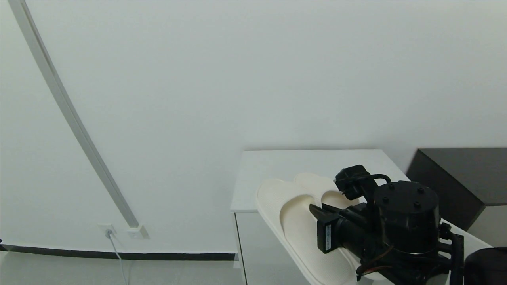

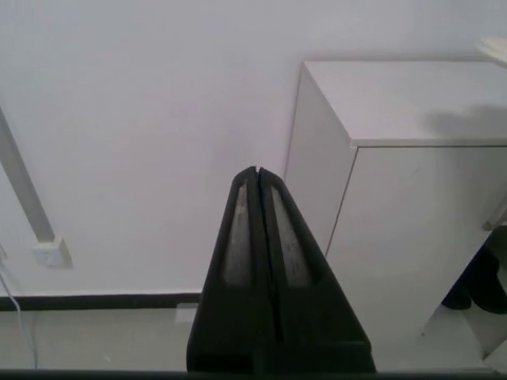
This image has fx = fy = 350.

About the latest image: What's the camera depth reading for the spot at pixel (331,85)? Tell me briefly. Roughly 51.2 centimetres from the viewpoint.
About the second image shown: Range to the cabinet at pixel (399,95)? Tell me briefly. Looks like 49.4 centimetres.
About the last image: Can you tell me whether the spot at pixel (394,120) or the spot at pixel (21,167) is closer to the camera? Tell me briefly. That's the spot at pixel (394,120).
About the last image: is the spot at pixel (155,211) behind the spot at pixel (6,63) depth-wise Yes
